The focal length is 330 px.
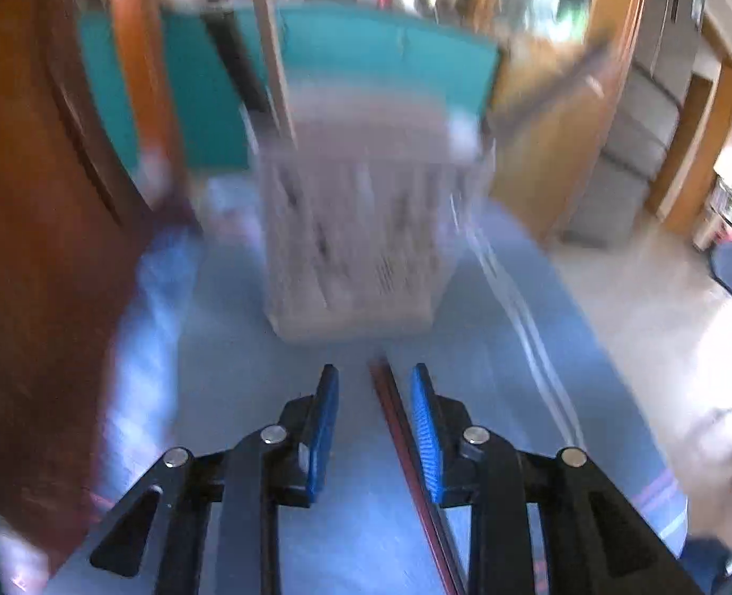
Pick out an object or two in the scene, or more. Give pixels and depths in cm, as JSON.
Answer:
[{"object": "chopstick", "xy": [413, 482], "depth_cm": 17.4}, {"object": "blue-covered bench", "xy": [228, 376], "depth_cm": 19.9}, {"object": "pale slotted utensil holder", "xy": [355, 248], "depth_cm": 19.2}]

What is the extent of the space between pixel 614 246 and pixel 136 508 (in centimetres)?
207.8

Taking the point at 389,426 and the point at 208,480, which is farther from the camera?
the point at 389,426

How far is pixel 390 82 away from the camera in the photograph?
3.247 feet

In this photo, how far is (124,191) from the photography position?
0.477 feet

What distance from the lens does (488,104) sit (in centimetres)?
107.7

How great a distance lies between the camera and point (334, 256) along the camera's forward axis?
0.193 m

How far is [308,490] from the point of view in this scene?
6.7 cm

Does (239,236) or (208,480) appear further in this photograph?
(239,236)

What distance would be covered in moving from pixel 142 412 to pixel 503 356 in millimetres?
279

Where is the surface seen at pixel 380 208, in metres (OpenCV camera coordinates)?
(0.008, -0.049, 0.173)

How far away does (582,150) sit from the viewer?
2.127ft

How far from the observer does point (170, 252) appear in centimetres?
25.1

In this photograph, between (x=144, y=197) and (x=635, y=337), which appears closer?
(x=144, y=197)

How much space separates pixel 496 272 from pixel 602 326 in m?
1.058

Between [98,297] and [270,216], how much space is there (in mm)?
103

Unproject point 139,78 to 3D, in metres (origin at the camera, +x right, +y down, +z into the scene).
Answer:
(-0.175, -0.166, 0.160)

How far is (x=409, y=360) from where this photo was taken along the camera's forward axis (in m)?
0.242
